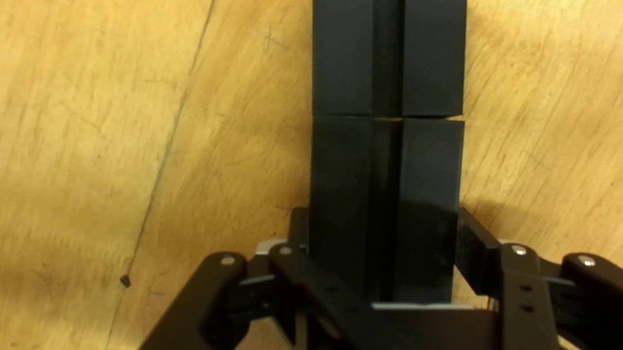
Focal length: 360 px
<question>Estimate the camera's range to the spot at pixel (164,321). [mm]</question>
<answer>approx. 88 millimetres</answer>
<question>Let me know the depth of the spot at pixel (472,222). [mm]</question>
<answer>approx. 145 millimetres</answer>
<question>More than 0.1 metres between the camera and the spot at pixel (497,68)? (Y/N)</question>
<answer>Y</answer>
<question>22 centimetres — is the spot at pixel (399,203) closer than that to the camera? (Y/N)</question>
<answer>Y</answer>
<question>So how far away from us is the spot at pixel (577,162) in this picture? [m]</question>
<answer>approx. 0.165 metres</answer>
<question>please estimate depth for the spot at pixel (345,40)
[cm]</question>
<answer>approx. 14.8 centimetres</answer>
